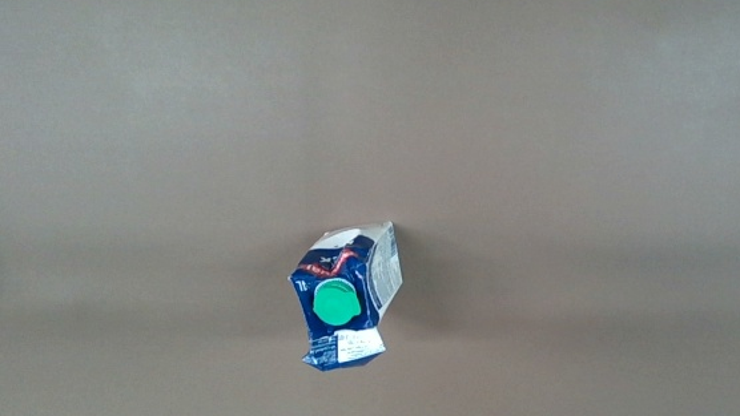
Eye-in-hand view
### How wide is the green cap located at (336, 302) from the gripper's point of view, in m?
About 0.034 metres.

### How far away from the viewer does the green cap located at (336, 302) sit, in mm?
About 370 millimetres.

